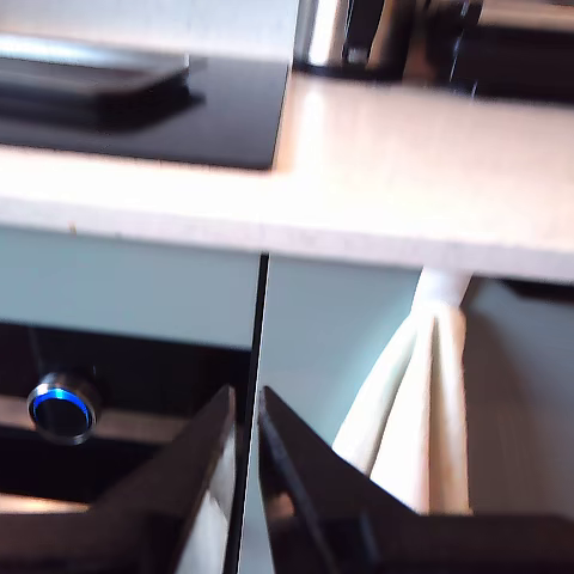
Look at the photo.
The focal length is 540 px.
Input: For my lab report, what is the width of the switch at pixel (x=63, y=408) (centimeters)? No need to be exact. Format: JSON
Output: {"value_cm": 5}
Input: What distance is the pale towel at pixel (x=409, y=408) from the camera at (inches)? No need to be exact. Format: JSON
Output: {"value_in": 13}
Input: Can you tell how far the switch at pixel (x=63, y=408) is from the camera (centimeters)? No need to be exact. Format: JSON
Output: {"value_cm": 40}
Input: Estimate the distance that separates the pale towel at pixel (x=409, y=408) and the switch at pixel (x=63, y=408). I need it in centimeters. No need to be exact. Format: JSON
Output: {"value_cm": 24}
